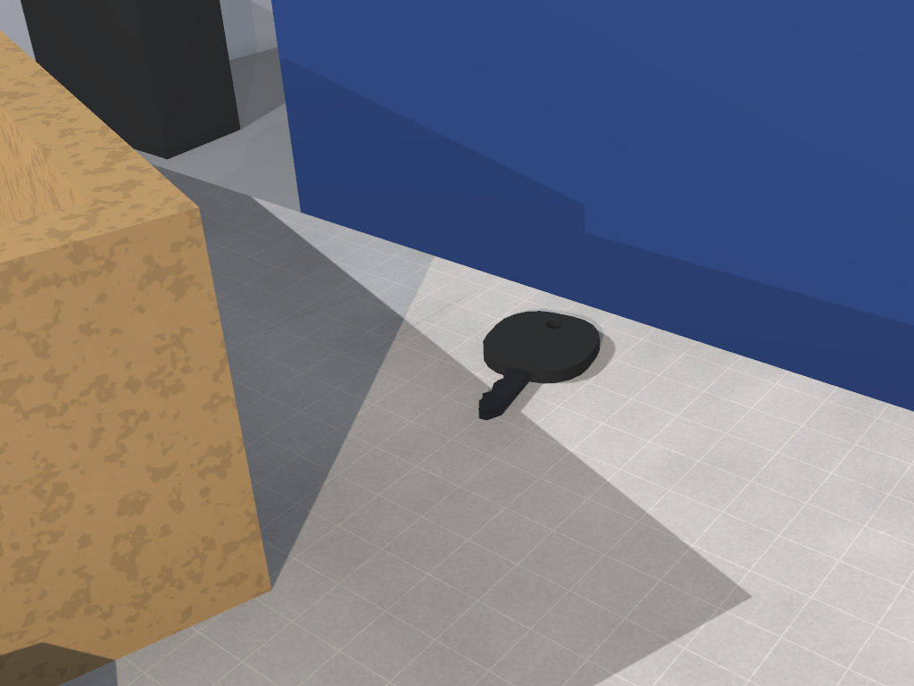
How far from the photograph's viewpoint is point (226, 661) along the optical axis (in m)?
0.19

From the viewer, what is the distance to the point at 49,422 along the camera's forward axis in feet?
0.54

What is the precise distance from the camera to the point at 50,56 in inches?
122.68

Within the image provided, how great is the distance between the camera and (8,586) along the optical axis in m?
0.17

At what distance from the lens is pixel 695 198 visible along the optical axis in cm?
65.8

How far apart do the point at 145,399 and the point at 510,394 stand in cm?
9.5

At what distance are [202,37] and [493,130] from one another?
7.877 feet

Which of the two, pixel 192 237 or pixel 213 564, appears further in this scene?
pixel 213 564

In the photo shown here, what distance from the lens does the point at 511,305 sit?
288mm

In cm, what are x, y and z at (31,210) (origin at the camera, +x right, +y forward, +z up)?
(-8.2, 21.9, 2.6)

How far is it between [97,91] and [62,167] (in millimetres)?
3066

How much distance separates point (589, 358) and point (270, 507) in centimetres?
8.2

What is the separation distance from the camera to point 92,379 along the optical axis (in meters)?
0.17

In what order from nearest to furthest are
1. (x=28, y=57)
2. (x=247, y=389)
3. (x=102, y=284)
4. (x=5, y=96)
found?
(x=102, y=284) < (x=5, y=96) < (x=28, y=57) < (x=247, y=389)

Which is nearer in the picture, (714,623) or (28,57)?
(714,623)

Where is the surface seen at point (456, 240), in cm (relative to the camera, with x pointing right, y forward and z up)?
(0.0, 80.3, 7.3)

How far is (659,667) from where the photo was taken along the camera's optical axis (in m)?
0.18
